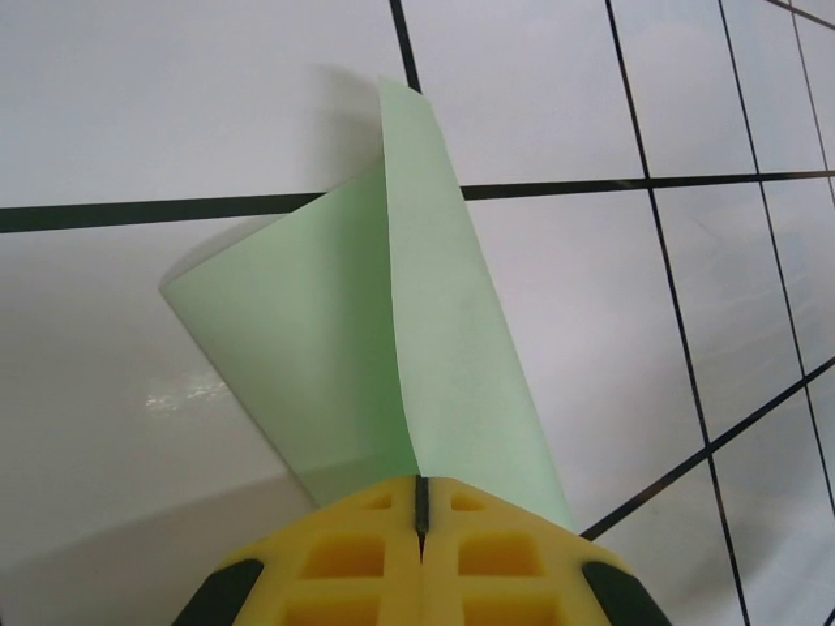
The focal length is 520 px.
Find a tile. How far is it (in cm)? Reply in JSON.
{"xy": [576, 266], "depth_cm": 15.7}
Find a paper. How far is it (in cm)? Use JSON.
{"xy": [349, 322], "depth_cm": 10.8}
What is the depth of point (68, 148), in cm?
8.5
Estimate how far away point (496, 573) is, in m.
0.071
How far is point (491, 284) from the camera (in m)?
0.125
